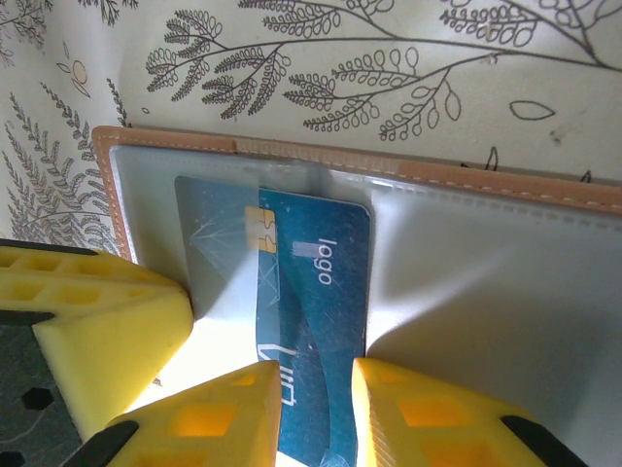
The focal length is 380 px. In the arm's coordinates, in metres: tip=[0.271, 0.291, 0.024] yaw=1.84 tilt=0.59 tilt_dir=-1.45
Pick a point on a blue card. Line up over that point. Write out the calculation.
Blue card: pixel (321, 282)
Where the gripper would land: (334, 360)
Offset right in the picture ≈ -0.003 m
Offset up in the picture ≈ 0.023 m
Picture right, in the arm's axes = (cos(yaw), sin(yaw)) = (cos(1.84), sin(1.84)) = (-0.266, 0.964)
Picture up, in the arm's axes = (-sin(yaw), cos(yaw)) = (-0.964, -0.266)
Move = offset right · picture right + offset up · picture up = -0.003 · (-0.266, 0.964) + 0.023 · (-0.964, -0.266) = (-0.021, -0.009) m
Goal = tip + move = (0.271, 0.291) + (-0.021, -0.009) = (0.250, 0.282) m
Distance to move = √((-0.021)² + (-0.009)²) = 0.023 m
Lined up to begin with (within 0.02 m)? 0.023 ≥ 0.02, so no
